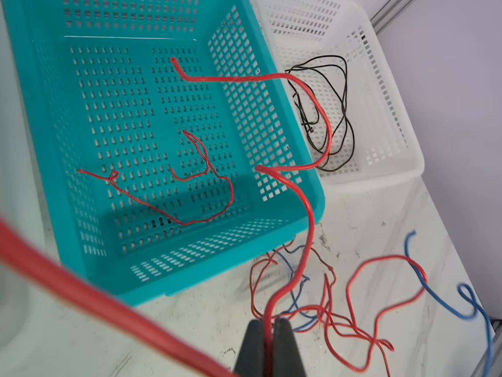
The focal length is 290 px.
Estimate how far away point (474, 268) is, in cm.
69.1
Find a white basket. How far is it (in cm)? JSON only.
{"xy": [313, 22], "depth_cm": 56.7}
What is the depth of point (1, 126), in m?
0.223
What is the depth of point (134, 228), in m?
0.335
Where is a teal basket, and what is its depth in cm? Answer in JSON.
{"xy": [109, 6], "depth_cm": 36.4}
